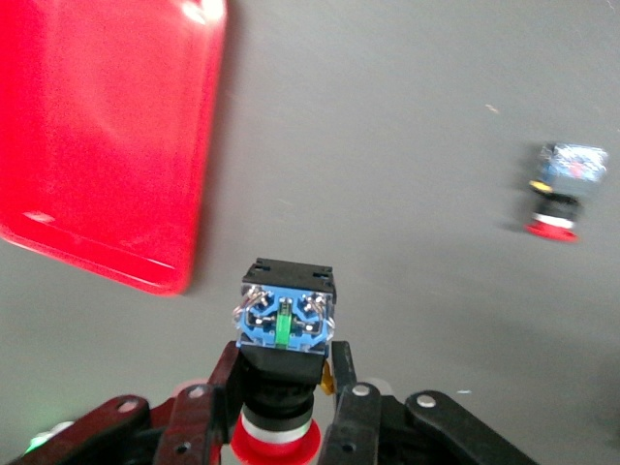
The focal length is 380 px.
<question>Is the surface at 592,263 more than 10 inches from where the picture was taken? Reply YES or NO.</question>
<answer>YES</answer>
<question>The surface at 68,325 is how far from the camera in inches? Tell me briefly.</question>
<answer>The camera is 20.1 inches from the surface at 68,325.</answer>
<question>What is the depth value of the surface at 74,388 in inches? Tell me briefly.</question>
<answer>Estimated at 21.5 inches.</answer>
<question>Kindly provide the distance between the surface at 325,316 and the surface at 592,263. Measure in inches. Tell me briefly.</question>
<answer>I get 12.7 inches.</answer>
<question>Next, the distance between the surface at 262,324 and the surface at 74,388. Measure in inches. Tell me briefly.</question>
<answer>Roughly 22.3 inches in a straight line.</answer>
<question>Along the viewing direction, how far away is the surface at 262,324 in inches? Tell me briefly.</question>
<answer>The surface at 262,324 sits about 5.2 inches away.</answer>
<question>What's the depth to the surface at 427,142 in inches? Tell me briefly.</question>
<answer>It's 13.3 inches away.</answer>
